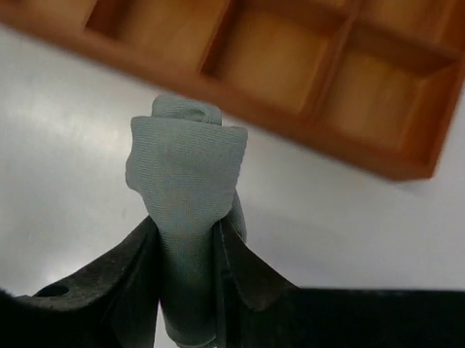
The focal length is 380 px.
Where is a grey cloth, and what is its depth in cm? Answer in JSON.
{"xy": [184, 164], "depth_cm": 11.7}
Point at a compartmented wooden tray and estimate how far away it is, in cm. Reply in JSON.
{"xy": [337, 46], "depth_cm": 26.7}
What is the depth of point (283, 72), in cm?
29.9
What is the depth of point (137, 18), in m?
0.300
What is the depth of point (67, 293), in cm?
7.4
